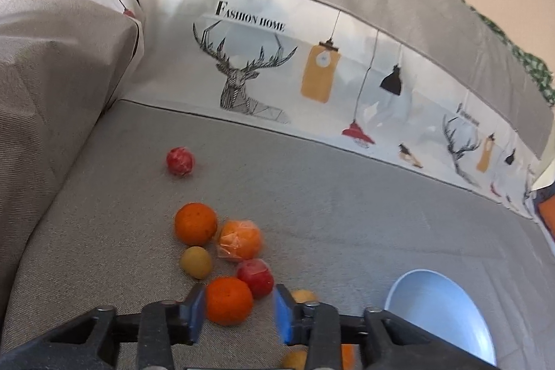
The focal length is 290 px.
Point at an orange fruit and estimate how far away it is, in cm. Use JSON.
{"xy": [229, 300], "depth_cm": 20.5}
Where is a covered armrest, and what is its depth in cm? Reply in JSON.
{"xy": [17, 99], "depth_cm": 13.4}
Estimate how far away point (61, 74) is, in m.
0.179
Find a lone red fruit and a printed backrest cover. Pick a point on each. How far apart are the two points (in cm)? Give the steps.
Lone red fruit: pixel (180, 161), depth ≈ 29.7 cm
Printed backrest cover: pixel (326, 79), depth ≈ 49.3 cm
Offset in the image plane ≈ 31.1 cm
Depth offset = 49.3 − 29.7 = 19.6 cm
Straight-line distance = √(offset in the image plane² + depth offset²) = √(31.1² + 19.6²) = 36.8 cm
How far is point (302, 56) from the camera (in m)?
0.466
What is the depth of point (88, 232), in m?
0.220
